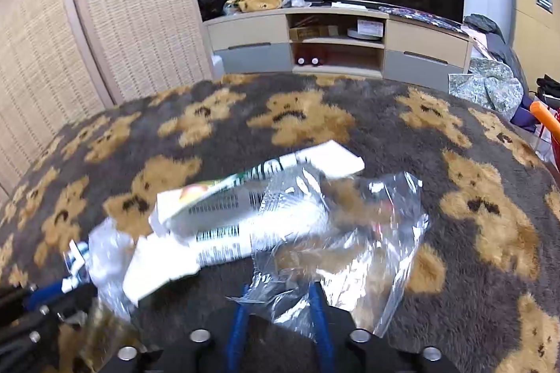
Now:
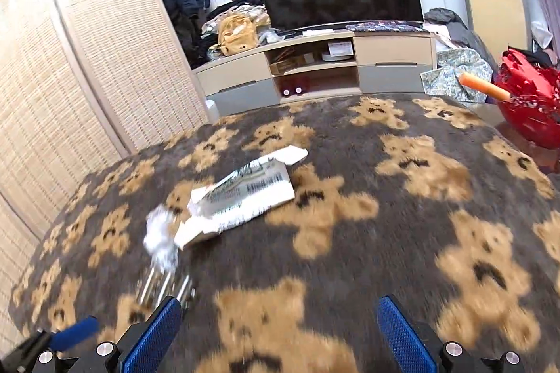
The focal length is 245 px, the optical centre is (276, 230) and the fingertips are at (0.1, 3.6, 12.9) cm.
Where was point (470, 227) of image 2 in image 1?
[533, 322]
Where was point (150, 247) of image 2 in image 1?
[94, 275]
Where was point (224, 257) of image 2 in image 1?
[203, 313]
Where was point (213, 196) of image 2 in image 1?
[194, 206]
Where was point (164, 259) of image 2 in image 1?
[115, 299]
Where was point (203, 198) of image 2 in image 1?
[177, 213]
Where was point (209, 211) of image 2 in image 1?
[184, 229]
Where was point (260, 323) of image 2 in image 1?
out of view
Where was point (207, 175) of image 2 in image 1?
[193, 154]
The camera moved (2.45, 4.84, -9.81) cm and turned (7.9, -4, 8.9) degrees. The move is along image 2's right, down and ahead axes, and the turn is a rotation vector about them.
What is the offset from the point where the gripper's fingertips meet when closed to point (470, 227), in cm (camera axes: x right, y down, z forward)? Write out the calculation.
Same point in image 1: (533, 322)
Lens distortion: too large to triangulate
Depth ≈ 16.4 cm
Right of the camera ≈ 16.9 cm
Down from the camera ≈ -0.3 cm
Offset = (right, down, depth) - fingertips = (16.9, -0.3, 16.4) - (0.1, 3.6, 12.9) = (16.8, -3.9, 3.5) cm
Is that point where the fingertips would close? no
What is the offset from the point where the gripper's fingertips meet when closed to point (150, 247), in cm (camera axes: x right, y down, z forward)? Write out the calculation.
Same point in image 1: (94, 275)
Lens distortion: too large to triangulate
Depth ≈ 22.5 cm
Right of the camera ≈ -12.9 cm
Down from the camera ≈ 1.7 cm
Offset = (right, down, depth) - fingertips = (-12.9, 1.7, 22.5) - (0.1, 3.6, 12.9) = (-13.0, -1.9, 9.6) cm
Is that point where the fingertips would close? no
